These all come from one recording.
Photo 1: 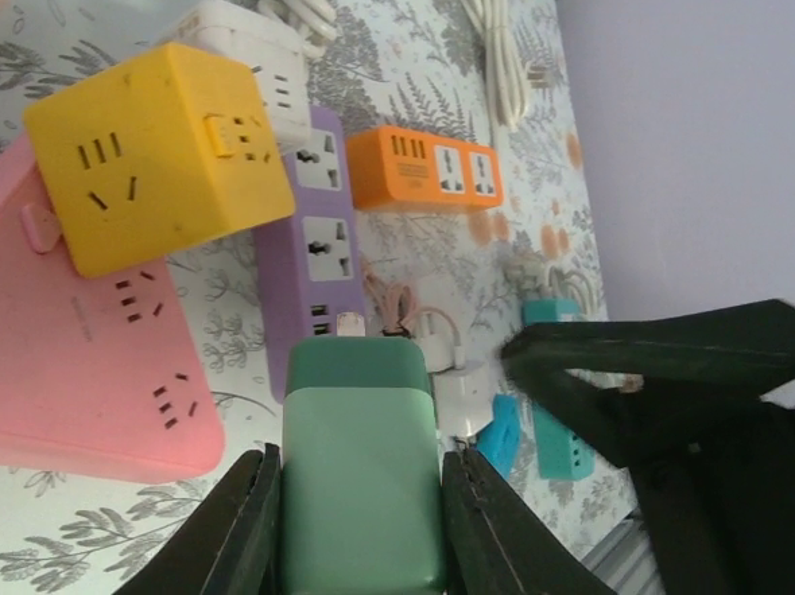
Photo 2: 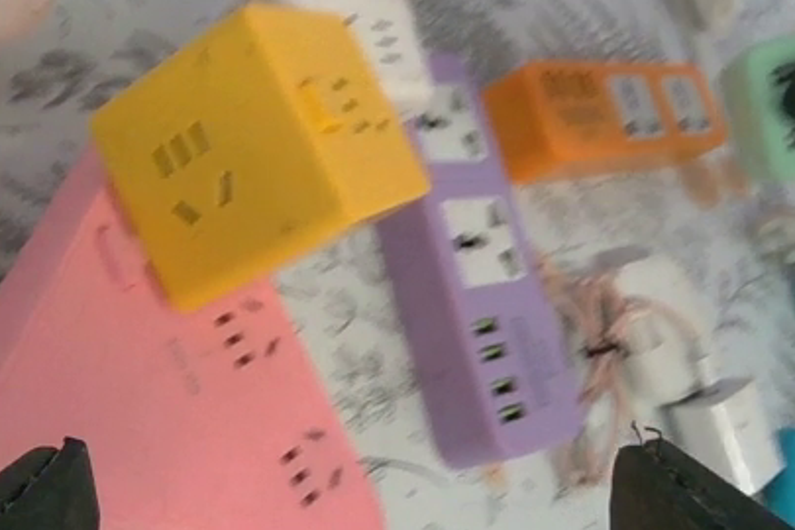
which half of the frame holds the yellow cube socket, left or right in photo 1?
left
